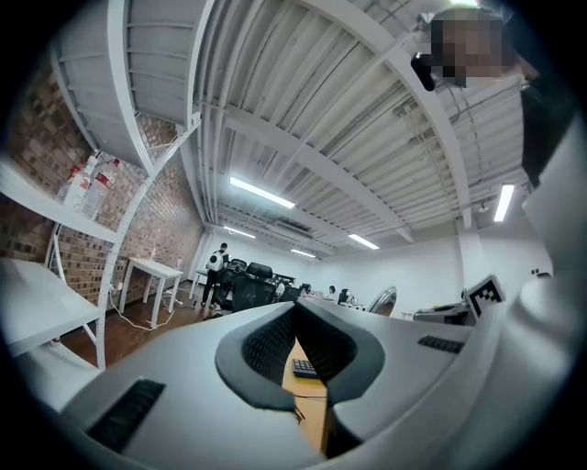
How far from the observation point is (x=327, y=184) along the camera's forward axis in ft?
8.24

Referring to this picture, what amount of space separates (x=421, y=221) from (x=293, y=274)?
434.6 centimetres

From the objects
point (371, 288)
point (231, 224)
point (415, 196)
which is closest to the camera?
point (415, 196)

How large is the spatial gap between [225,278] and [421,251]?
4639mm

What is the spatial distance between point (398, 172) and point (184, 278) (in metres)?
6.51

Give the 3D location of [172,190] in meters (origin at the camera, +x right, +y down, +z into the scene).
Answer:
(-2.005, -0.729, 1.766)

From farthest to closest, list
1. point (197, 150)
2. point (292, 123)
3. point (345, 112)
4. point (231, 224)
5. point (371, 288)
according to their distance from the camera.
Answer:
1. point (231, 224)
2. point (371, 288)
3. point (197, 150)
4. point (292, 123)
5. point (345, 112)

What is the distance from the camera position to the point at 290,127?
1588mm

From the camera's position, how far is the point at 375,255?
13.699 ft

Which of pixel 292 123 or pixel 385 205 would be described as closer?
pixel 292 123

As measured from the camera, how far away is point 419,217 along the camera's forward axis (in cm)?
264.1

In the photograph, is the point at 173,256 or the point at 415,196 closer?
the point at 415,196

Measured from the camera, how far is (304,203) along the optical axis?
3275mm

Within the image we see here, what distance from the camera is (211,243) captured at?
4.44 m

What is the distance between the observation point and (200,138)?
1.42 metres

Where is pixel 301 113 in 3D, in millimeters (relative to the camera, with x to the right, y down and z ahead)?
(72, -1517, 1393)

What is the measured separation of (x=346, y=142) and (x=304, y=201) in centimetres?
170.4

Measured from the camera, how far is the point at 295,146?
1.67 metres

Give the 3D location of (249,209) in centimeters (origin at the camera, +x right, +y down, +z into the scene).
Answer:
(-138.4, -76.8, 404.4)

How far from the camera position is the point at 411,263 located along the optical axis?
10.125ft

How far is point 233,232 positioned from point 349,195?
12.790 ft

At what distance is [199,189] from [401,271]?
5.74 meters

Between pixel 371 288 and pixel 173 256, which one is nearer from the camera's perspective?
pixel 173 256
